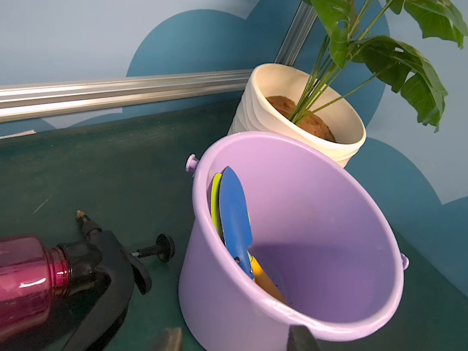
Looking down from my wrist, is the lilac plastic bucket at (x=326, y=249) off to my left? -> no
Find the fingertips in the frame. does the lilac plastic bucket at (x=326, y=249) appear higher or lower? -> higher
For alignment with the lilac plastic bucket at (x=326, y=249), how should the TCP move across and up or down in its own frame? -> right by 4.4 inches; down by 6.2 inches
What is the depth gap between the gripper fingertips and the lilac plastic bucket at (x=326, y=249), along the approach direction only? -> 8.4 inches
